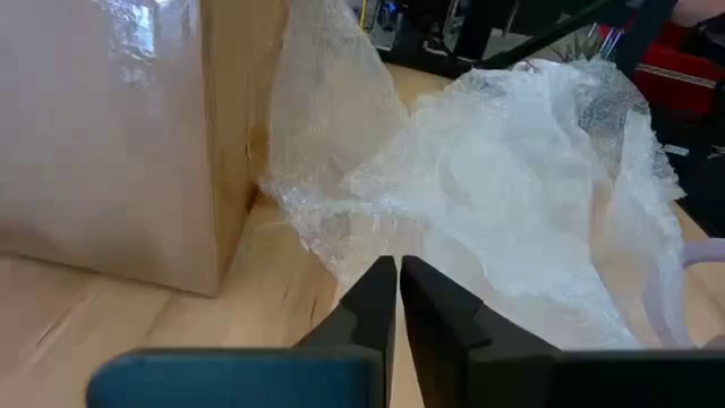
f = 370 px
Which of point (x=354, y=328) and point (x=137, y=303) is at the greater distance from the camera?
point (x=137, y=303)
If I drew a straight line from point (x=137, y=303) to point (x=176, y=119), how long would it be?
around 4.0 inches
So how far away from us is point (x=176, y=119) in this picture?
around 5.8 inches
How much further from the lens than point (x=9, y=176) is point (x=92, y=251)?
around 1.0 inches
For the log: distance between point (x=92, y=251) and point (x=354, y=328)?
around 7.5 inches
How far does the camera sit from point (x=45, y=109)?
around 5.6 inches
Please determine how far apart point (x=9, y=176) and point (x=37, y=357) are.
around 3.3 inches
